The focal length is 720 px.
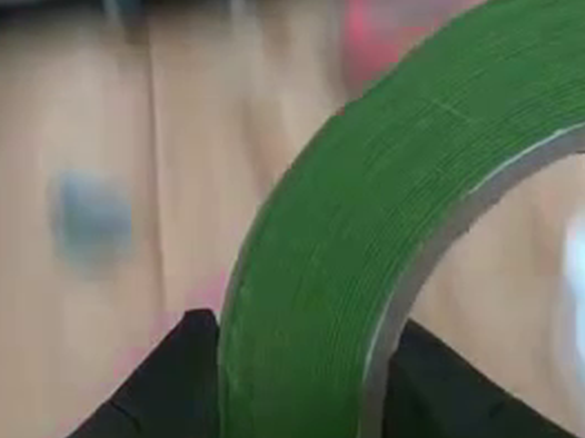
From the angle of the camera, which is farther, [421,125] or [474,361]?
[474,361]

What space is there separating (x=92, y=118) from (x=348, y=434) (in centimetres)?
50.5

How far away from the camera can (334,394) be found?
8.6 cm

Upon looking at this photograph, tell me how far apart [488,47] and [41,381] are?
0.380m

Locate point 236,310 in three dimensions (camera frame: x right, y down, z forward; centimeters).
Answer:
(-0.7, 1.1, 8.6)

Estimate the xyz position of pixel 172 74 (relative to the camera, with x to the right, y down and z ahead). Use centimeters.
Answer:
(-9.9, -11.8, 58.2)

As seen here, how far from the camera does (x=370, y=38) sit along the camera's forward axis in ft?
1.785

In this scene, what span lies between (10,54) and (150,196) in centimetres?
23.7

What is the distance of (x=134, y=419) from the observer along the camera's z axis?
6.8 centimetres

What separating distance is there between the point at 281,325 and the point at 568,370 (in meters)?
0.332

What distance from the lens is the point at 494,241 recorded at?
0.453 meters

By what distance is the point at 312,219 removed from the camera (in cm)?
8.3

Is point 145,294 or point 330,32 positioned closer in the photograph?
point 145,294

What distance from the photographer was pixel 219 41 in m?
0.606

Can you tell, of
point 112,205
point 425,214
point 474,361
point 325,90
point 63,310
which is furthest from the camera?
point 325,90

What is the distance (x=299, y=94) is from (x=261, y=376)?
48.3 cm

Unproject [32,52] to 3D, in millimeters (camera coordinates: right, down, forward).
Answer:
(-231, -148, 617)

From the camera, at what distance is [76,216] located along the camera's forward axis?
0.485 meters

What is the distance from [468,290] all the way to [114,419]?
1.254ft

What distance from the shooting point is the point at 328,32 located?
0.600 meters

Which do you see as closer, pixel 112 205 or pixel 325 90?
pixel 112 205

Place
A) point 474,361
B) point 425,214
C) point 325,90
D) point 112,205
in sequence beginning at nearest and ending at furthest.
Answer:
point 425,214
point 474,361
point 112,205
point 325,90

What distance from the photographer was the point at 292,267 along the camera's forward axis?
0.084m
